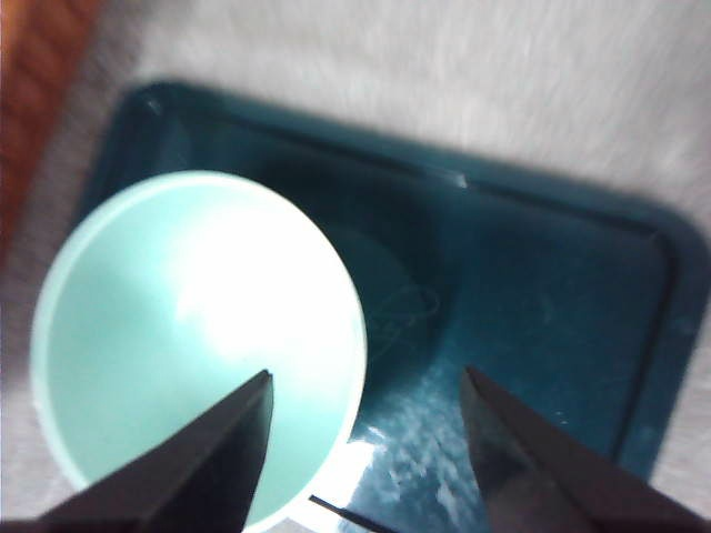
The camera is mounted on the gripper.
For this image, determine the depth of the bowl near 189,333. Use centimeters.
21.8 cm
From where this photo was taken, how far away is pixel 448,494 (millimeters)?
194 mm
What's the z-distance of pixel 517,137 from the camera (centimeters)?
20.2 cm
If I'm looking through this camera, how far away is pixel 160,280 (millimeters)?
206 mm
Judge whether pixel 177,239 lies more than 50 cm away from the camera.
No
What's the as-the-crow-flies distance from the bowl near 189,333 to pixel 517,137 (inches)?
6.3 in
